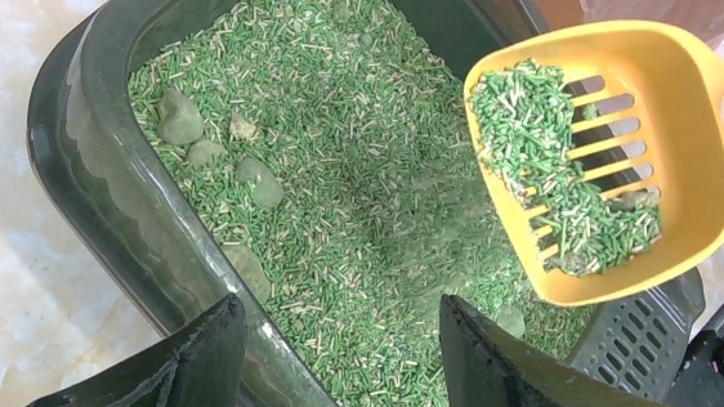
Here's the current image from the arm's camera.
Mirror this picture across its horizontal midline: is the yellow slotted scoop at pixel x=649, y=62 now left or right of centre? right
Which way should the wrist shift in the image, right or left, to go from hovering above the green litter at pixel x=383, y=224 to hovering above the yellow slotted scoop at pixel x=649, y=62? right
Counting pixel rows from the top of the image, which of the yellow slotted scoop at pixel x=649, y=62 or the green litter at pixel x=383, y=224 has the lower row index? the yellow slotted scoop
